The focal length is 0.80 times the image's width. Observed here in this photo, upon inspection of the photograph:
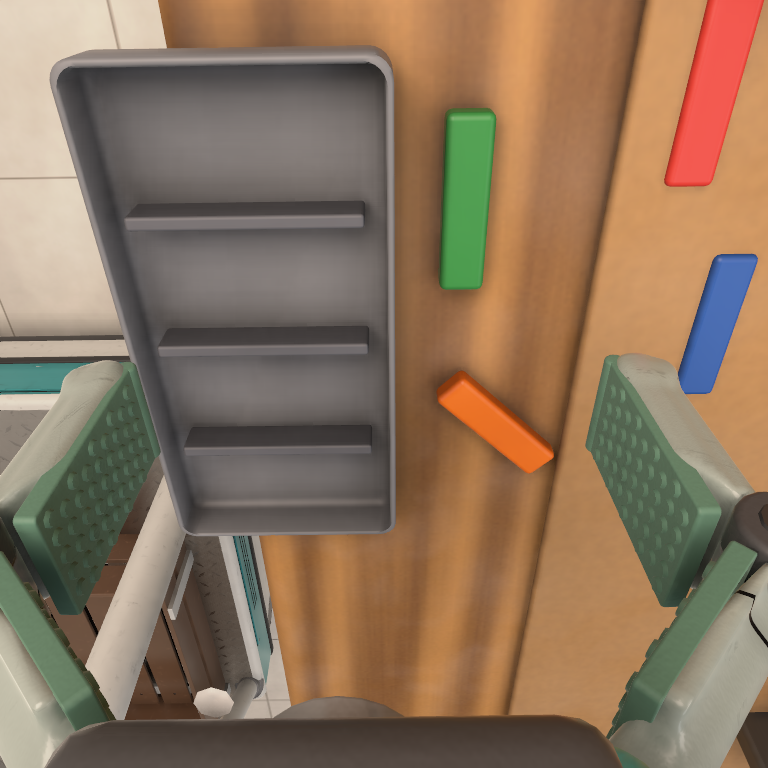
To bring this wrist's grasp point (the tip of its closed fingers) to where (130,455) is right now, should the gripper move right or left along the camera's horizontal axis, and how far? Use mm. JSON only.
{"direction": "left", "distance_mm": 49}

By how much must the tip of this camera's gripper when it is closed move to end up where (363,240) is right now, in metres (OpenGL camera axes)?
(-0.003, 0.046, -0.046)

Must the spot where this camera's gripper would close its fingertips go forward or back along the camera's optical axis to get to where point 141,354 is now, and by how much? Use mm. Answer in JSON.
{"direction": "forward", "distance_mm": 56}

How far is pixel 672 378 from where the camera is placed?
0.395 feet

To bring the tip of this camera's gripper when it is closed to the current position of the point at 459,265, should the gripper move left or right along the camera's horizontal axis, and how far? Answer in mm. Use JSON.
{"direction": "right", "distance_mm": 25}

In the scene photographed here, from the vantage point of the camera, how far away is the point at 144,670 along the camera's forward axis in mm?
1255

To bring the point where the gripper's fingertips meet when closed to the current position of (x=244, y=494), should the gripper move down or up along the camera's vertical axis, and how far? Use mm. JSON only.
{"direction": "down", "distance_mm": 39}

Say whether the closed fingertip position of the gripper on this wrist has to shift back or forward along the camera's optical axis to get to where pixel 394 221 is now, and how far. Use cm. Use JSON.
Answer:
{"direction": "forward", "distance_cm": 2.8}

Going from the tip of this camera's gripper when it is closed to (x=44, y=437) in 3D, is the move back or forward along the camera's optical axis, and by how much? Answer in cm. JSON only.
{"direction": "back", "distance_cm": 2.8}

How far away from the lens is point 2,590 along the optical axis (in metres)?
0.083

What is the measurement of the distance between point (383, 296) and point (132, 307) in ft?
0.246

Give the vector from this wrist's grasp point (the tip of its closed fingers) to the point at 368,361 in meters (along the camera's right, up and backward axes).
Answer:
(-0.002, 0.011, -0.070)

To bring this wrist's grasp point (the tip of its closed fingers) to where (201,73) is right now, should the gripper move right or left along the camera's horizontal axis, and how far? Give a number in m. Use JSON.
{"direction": "left", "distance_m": 0.043}

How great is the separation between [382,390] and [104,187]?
103 mm

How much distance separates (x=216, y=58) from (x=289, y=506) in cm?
15.8

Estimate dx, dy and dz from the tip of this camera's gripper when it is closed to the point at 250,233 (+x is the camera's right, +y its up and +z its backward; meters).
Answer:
(-0.036, 0.048, -0.045)

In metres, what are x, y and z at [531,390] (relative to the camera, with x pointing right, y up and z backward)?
(0.051, -0.002, -0.217)

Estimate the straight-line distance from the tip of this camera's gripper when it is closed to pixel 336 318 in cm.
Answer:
6.7

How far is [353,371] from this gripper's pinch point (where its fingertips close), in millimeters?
73

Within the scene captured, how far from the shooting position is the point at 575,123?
167 mm
